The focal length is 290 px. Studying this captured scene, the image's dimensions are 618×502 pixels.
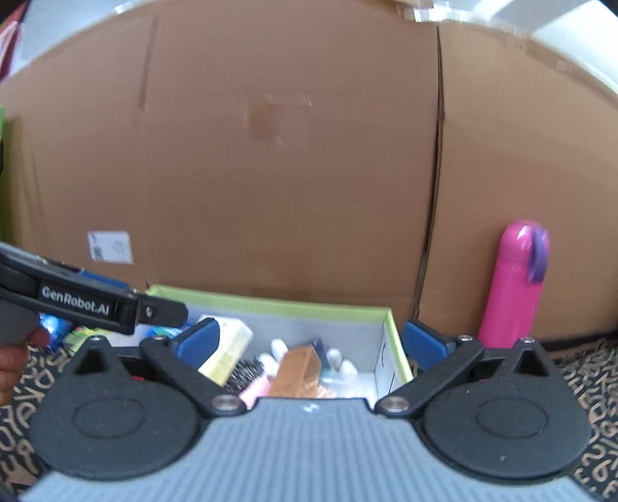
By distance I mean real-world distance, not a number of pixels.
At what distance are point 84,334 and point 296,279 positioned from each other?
309 millimetres

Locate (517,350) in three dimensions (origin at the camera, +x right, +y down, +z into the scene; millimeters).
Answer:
(67, 31, 71)

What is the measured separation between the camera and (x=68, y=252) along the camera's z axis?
1.048ft

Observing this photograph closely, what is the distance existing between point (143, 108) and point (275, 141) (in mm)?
172

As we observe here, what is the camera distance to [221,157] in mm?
282

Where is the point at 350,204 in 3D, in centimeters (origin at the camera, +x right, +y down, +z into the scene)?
(4.1, -5.2, 29.6)

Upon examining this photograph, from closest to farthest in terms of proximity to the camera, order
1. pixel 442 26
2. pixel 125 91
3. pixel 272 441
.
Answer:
pixel 272 441 → pixel 442 26 → pixel 125 91

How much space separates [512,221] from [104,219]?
1.677 ft

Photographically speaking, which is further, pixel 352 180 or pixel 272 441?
pixel 352 180

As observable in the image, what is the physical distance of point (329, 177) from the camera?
0.288 meters

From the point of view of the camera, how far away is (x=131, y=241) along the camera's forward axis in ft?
1.020

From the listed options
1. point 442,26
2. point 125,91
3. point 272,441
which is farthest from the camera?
point 125,91

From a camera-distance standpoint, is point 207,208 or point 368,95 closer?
point 368,95

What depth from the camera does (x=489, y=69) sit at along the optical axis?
23.8 centimetres

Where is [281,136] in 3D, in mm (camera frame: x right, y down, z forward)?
(-30, -121, 276)

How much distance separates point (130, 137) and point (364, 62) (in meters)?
0.281

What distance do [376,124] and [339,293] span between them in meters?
0.191

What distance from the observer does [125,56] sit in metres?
0.243

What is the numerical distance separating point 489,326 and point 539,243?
0.366 ft

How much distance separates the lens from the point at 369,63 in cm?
25.1

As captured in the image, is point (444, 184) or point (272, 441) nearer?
point (272, 441)

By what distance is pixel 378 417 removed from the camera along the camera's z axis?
0.053 metres

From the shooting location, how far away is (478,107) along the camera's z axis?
25.2 centimetres
